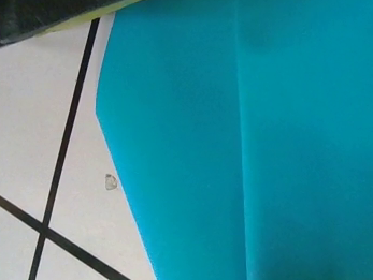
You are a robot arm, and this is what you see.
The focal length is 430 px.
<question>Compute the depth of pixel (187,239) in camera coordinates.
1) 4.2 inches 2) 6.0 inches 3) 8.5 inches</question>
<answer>1)</answer>
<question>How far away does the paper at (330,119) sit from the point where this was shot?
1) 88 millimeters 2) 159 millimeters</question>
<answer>1)</answer>
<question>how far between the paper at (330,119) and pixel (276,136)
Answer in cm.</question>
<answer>1.2 centimeters</answer>
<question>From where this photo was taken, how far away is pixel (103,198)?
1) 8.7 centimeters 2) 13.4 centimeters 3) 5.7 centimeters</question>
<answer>2)</answer>
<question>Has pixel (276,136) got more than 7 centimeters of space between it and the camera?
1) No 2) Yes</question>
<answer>2)</answer>
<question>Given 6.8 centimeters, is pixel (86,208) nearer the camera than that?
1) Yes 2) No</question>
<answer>2)</answer>
